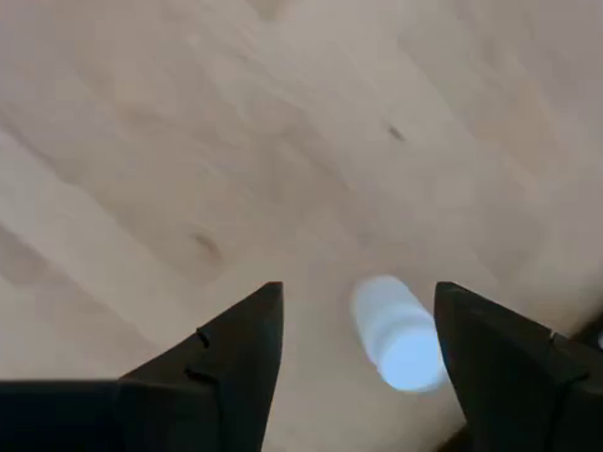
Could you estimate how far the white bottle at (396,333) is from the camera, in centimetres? 19.1 centimetres or so.
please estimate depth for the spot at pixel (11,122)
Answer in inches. 8.9 inches or so.
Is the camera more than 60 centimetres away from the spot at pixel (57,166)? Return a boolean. false
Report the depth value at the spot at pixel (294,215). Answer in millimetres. Estimated at 247 millimetres.
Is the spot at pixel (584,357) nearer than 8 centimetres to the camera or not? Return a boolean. true
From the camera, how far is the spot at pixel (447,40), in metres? It's 0.231 metres away.
